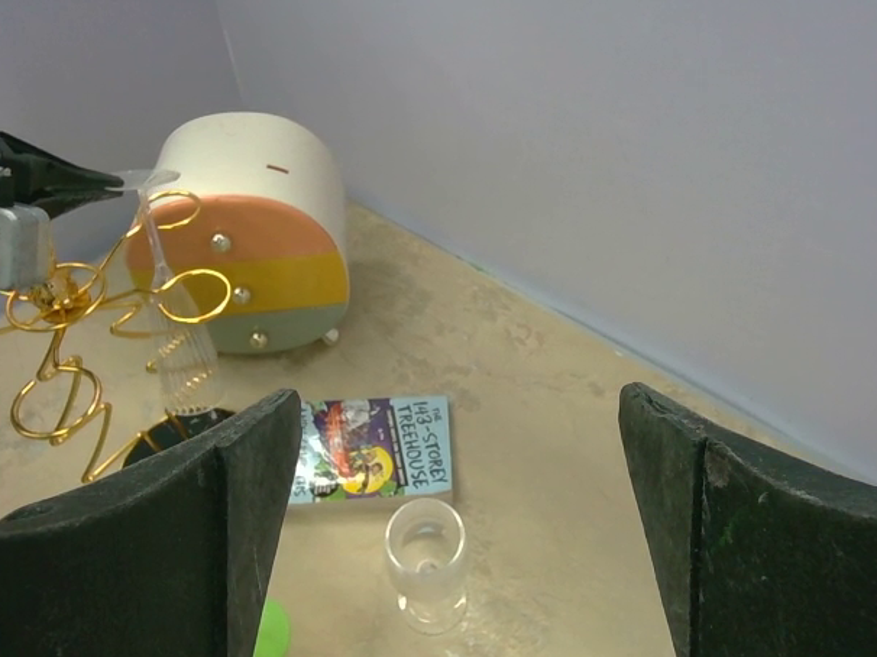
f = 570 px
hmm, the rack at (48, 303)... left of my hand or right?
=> From what I can see, left.
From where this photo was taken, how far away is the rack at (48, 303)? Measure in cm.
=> It's about 40.6 cm away.
